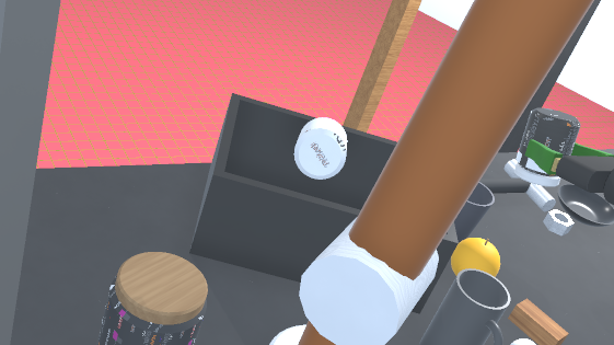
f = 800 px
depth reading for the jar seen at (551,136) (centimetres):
108.9
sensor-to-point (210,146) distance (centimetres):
259.4
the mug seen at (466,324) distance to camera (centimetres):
88.7
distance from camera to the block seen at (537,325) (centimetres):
102.5
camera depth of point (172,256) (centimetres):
73.3
